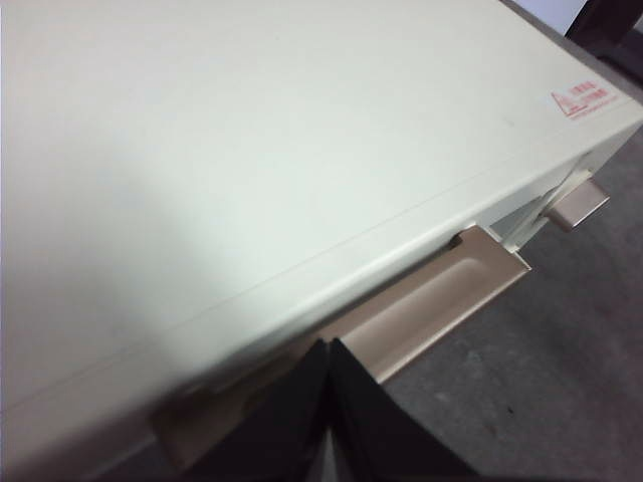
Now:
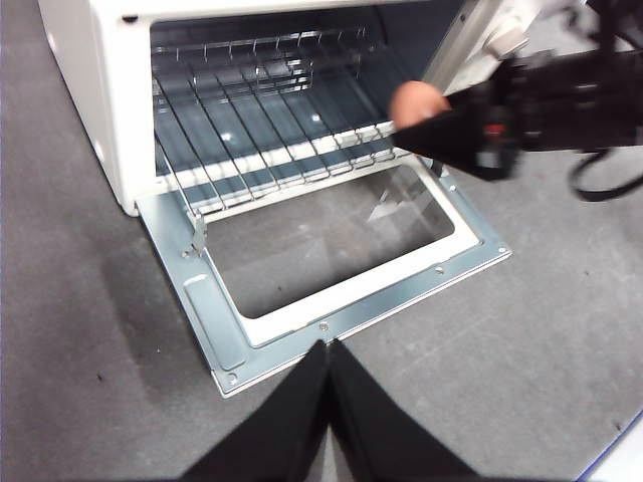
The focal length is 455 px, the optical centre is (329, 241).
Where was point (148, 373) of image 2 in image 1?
out of view
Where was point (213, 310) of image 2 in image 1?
out of view
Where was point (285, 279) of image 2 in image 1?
out of view
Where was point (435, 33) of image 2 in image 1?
hidden
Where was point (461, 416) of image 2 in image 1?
out of view
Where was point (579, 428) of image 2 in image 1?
out of view
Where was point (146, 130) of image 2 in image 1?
out of view
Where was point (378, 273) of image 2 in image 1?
out of view
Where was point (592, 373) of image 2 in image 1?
out of view
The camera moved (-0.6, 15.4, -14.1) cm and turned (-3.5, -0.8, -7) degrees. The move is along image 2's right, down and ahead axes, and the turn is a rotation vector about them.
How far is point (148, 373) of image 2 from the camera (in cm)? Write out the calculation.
Same point in image 1: out of view, so can't triangulate
Depth by eye ~ 32.6 cm
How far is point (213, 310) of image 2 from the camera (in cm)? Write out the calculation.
Same point in image 1: out of view, so can't triangulate
Depth by eye ~ 32.8 cm
